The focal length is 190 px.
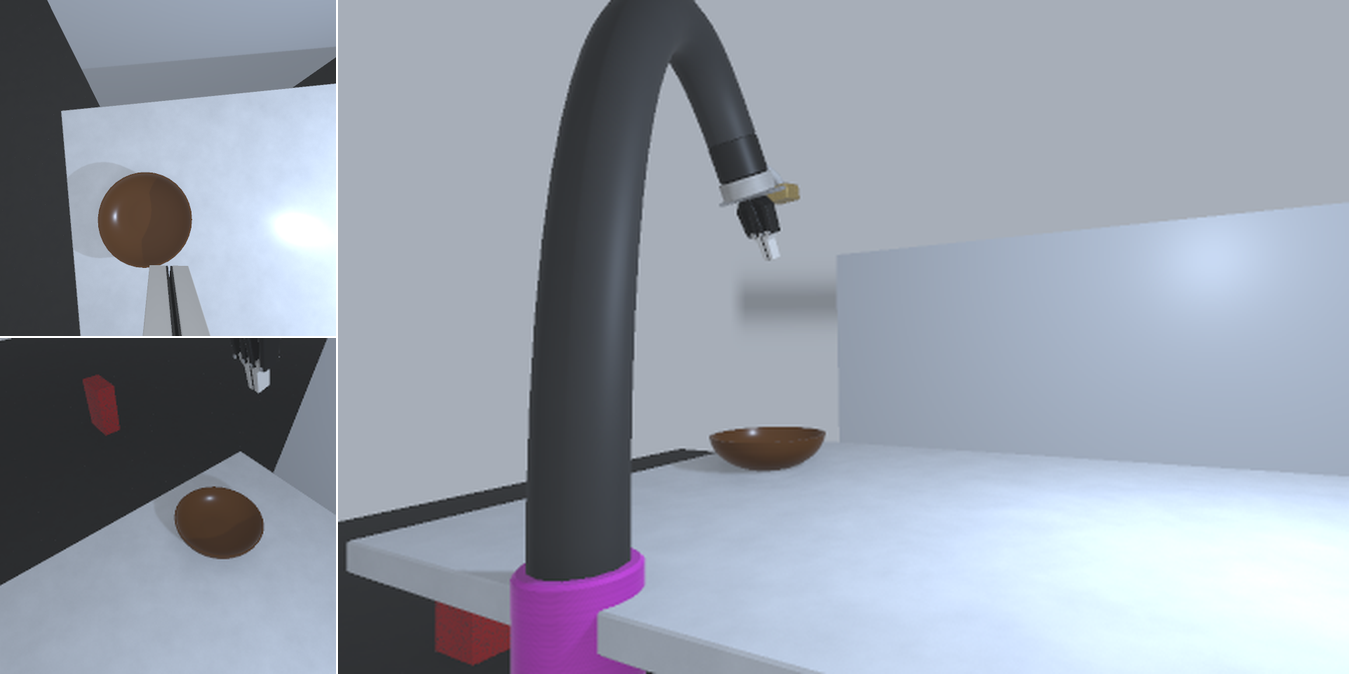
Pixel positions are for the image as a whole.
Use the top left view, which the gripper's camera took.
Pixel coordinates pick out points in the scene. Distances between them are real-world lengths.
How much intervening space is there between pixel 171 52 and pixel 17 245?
1447 millimetres

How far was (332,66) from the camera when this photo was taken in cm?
166.1

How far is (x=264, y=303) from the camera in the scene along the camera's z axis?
0.403 metres

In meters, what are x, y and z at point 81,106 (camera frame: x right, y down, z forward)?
(-0.635, -0.439, 1.343)

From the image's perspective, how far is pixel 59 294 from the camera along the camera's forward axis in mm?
1165

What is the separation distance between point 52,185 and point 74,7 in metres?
1.101

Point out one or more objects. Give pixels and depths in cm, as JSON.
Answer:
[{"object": "bowl", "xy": [144, 220], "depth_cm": 38.7}]

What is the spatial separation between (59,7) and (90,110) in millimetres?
278

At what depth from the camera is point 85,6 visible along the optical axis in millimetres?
459

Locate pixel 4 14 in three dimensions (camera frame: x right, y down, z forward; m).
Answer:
(-1.231, -1.141, 1.350)

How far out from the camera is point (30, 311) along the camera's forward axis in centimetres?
112.6

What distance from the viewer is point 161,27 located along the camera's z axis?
1.851 ft

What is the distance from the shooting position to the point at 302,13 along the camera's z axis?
24.36 inches

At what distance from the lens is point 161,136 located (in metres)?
0.418
